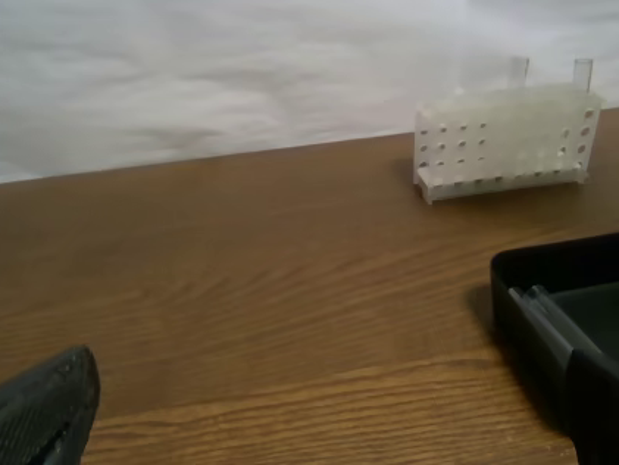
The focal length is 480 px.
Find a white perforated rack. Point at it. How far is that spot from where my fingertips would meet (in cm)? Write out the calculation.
Where the fingertips would meet: at (328, 377), depth ≈ 9.7 cm
White perforated rack: at (505, 140), depth ≈ 47.5 cm
Forward = object depth - fingertip depth = 47.5 - 9.7 = 37.8 cm
Right of the fingertips ≈ 17.6 cm
Down from the fingertips ≈ -9.7 cm
Straight-line distance = √(forward² + right² + down²) = √(37.8² + 17.6² + (-9.7)²) = 42.8 cm
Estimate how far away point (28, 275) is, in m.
0.423
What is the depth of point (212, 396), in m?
0.300
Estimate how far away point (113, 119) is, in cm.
58.7
